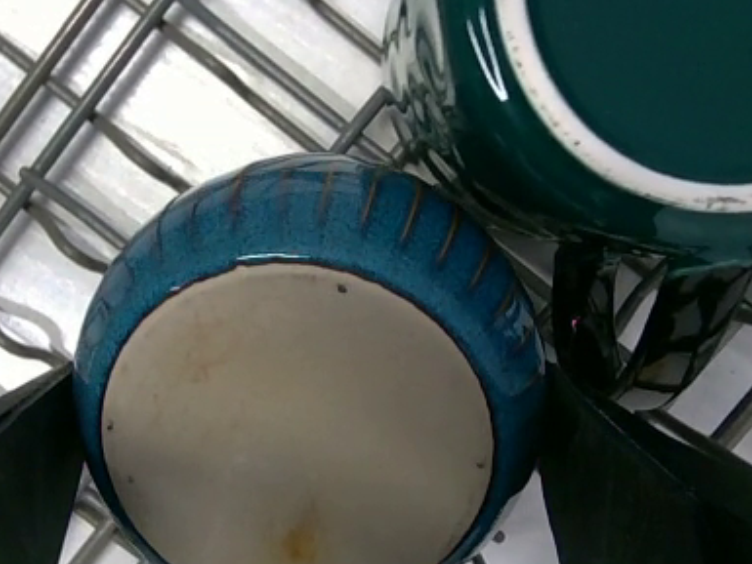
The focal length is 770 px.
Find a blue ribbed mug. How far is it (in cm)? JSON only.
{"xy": [311, 354], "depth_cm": 11.1}
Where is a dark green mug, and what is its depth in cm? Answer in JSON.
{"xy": [667, 47], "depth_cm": 10.5}
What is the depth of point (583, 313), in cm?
16.2
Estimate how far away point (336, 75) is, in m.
0.20
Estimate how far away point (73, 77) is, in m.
0.20
